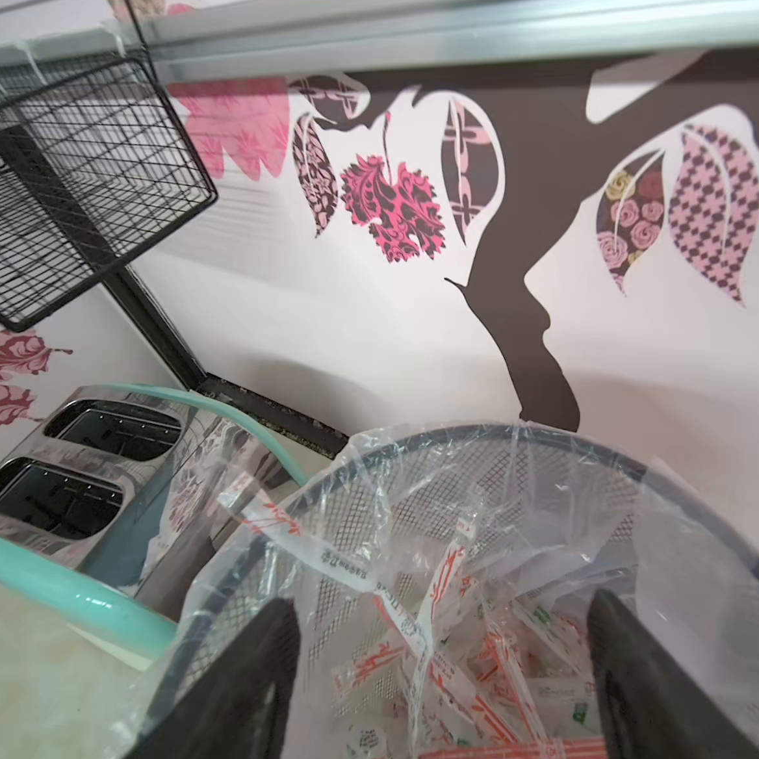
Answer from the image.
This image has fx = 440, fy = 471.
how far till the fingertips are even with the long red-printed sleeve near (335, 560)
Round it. 8 centimeters
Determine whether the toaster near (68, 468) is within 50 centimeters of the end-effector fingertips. yes
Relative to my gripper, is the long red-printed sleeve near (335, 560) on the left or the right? left
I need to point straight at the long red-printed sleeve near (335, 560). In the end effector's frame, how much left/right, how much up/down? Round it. left: 5 centimeters, down: 7 centimeters
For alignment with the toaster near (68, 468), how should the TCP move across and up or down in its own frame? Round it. left: 29 centimeters, down: 13 centimeters
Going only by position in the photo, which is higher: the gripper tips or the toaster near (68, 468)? the toaster near (68, 468)
